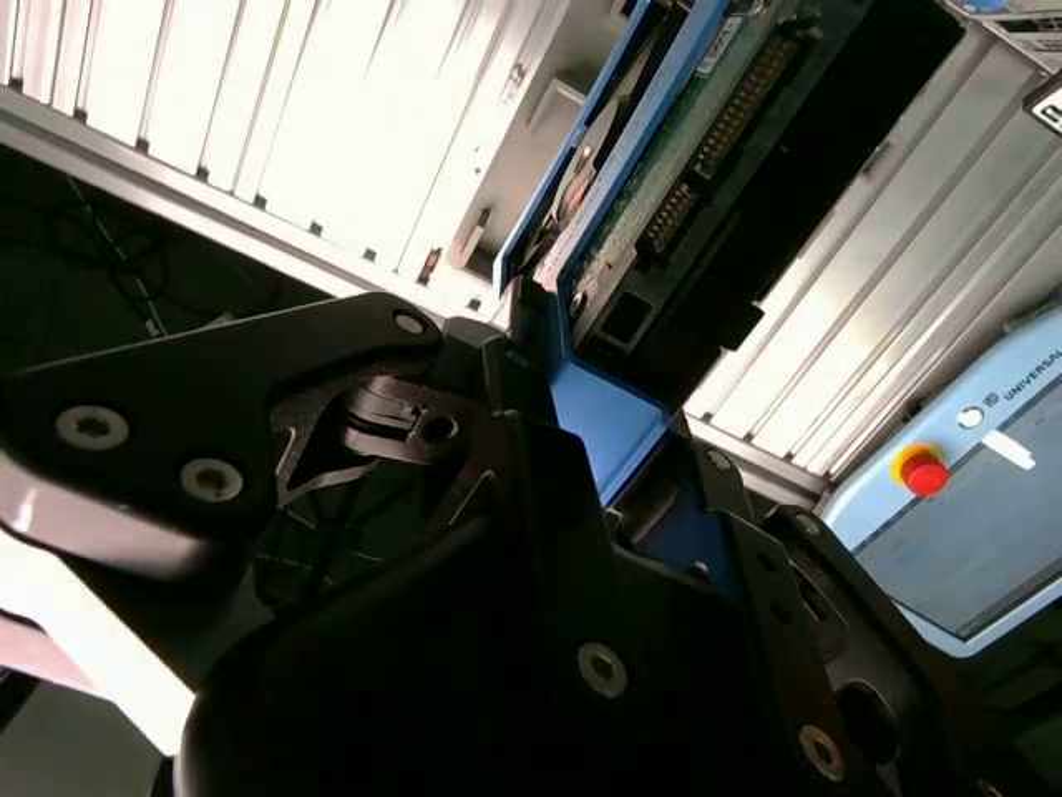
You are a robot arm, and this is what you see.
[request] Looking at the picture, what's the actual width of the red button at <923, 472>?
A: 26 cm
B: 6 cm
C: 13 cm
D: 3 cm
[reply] D
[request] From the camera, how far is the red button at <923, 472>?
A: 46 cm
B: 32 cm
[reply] A
